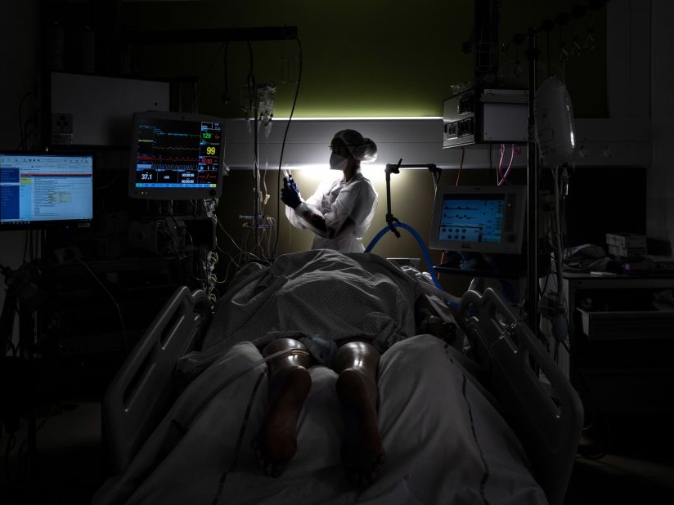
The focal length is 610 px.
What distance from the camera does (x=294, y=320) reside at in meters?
2.09

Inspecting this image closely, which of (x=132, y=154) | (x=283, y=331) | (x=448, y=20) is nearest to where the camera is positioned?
(x=283, y=331)

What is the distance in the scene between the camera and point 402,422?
4.92ft

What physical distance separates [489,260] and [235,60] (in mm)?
2293

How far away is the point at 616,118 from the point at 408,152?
1.29m

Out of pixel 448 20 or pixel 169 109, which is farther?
pixel 448 20

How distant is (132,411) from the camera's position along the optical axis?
1584mm

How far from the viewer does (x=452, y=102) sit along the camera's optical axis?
342cm

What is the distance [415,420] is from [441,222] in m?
1.72

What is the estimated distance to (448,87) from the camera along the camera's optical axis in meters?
4.04

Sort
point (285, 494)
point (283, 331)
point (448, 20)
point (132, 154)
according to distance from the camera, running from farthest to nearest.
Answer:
point (448, 20)
point (132, 154)
point (283, 331)
point (285, 494)

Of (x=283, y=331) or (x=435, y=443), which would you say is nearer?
(x=435, y=443)

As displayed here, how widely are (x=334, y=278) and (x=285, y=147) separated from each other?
201cm

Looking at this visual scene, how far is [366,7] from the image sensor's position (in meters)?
4.02

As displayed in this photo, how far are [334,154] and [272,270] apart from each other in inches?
56.9

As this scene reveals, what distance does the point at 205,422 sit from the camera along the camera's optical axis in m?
1.51

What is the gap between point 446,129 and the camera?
3569mm

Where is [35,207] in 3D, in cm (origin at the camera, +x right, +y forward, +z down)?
(-129, 264, -19)

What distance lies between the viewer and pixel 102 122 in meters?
3.06

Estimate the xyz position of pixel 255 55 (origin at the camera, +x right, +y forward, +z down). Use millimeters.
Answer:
(-546, 4101, -1321)

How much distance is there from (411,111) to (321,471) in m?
3.07

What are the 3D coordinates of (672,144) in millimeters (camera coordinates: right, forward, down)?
(1878, 3371, -606)

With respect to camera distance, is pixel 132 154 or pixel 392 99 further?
pixel 392 99
